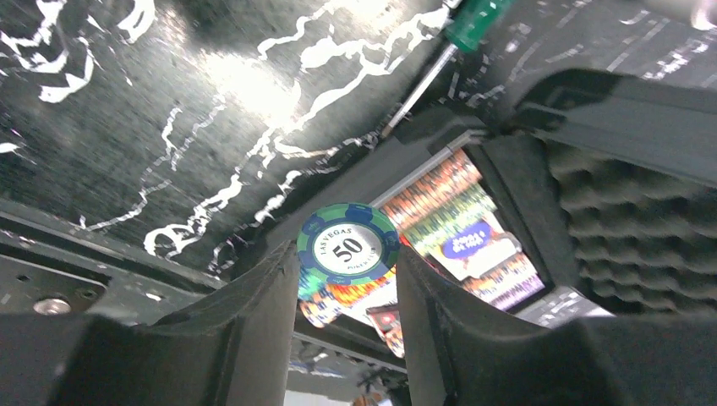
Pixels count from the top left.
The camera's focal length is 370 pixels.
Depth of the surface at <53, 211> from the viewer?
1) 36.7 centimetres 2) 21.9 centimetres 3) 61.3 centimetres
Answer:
2)
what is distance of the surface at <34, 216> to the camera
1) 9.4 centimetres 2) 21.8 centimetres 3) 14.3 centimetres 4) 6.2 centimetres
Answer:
2)
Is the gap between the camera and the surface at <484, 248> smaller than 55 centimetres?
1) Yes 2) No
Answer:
1)
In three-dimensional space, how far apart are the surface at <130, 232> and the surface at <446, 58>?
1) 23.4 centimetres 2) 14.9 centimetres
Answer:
1)
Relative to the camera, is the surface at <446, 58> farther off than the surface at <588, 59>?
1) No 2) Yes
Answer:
1)
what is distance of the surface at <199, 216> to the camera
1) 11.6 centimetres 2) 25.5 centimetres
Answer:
2)
